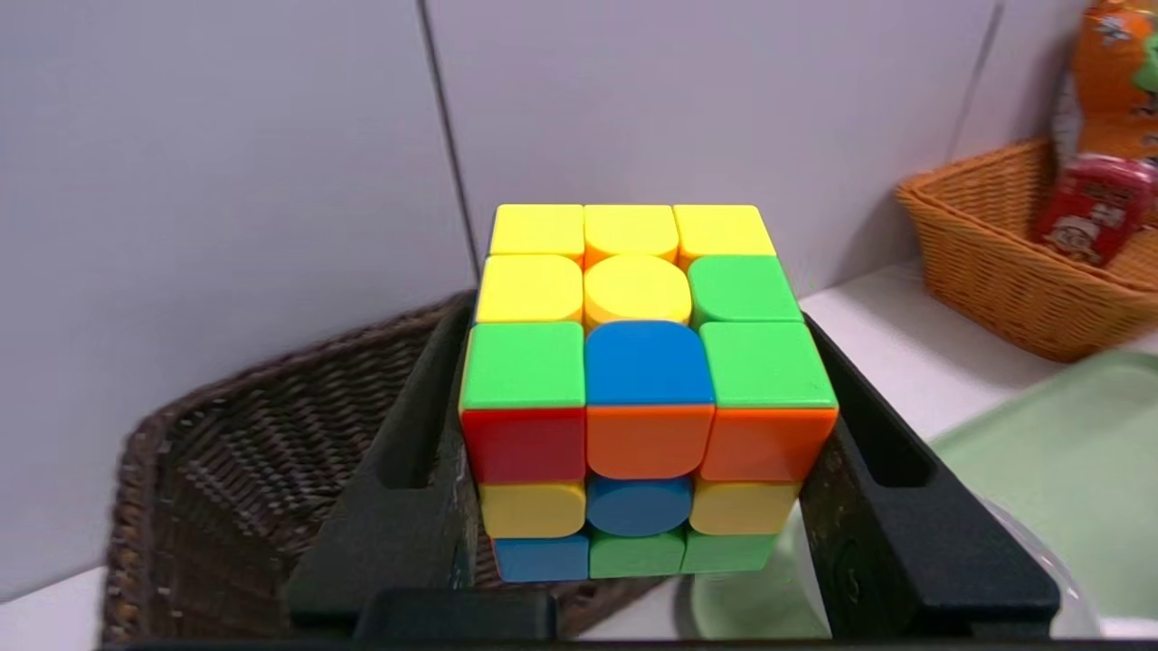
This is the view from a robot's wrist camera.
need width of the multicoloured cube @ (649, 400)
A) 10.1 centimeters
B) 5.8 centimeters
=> B) 5.8 centimeters
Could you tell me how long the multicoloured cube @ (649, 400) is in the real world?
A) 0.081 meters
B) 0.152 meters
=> A) 0.081 meters
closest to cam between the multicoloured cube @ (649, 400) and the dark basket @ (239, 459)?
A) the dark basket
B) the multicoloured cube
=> B) the multicoloured cube
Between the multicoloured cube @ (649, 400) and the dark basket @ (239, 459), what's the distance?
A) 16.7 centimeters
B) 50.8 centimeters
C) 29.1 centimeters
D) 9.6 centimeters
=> C) 29.1 centimeters
